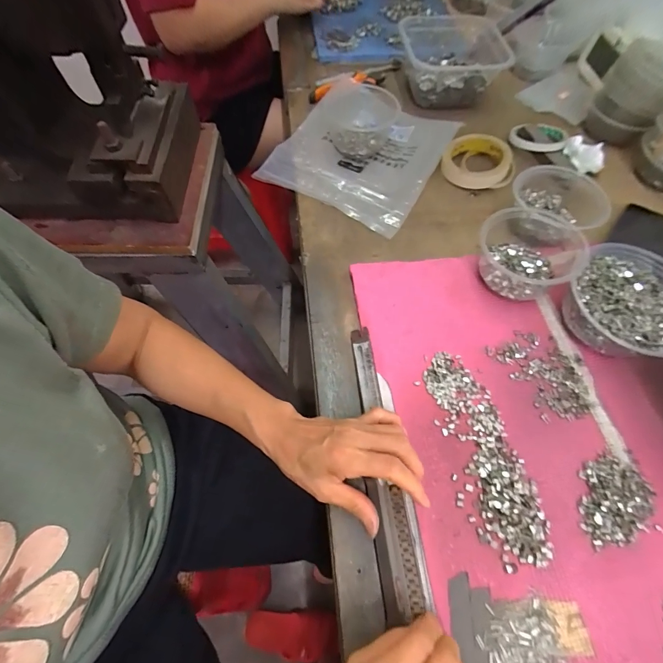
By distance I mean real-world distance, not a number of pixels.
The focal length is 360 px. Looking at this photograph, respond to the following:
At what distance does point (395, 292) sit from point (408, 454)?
200 millimetres

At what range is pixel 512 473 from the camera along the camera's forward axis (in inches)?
13.40

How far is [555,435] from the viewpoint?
36.2cm

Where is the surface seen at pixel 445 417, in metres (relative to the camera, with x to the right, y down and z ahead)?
(0.117, 0.088, 0.367)

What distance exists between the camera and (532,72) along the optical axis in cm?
65.9

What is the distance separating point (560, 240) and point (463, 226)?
0.406ft

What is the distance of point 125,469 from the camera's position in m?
0.285

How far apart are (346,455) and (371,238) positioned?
307 millimetres

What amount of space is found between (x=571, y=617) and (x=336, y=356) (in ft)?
0.997

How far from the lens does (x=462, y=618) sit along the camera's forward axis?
29.3 cm

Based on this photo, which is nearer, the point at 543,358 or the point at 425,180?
the point at 543,358

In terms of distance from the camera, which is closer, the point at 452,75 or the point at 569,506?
the point at 569,506

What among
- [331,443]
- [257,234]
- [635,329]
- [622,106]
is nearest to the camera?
[331,443]

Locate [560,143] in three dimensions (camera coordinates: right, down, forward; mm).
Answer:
(356, -291, 555)

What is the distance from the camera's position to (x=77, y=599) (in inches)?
9.75

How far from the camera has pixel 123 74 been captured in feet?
1.493

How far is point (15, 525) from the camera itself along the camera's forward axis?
8.29 inches

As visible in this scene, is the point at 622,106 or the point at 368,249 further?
the point at 622,106

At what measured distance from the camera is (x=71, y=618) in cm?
24.5

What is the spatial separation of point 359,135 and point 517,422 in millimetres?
468

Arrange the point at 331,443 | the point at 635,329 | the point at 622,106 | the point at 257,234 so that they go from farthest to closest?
1. the point at 257,234
2. the point at 622,106
3. the point at 635,329
4. the point at 331,443

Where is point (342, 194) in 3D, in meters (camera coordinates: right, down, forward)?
(0.017, -0.205, 0.533)

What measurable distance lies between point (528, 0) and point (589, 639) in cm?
102.3
